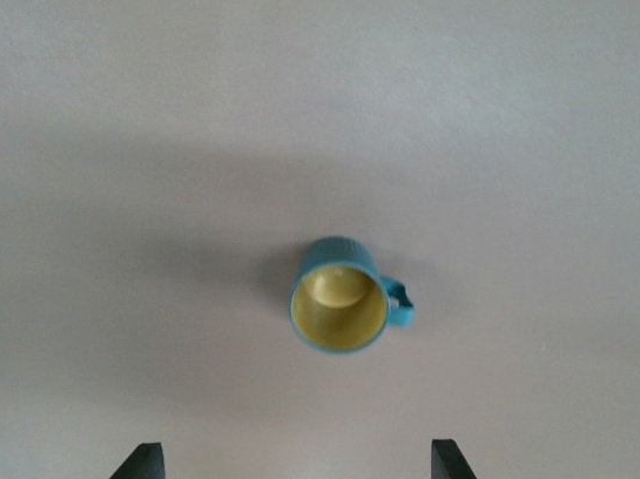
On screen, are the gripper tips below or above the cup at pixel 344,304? below
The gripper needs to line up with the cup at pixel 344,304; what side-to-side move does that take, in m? 0.030 m to the right
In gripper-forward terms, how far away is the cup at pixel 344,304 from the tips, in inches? 11.5 in
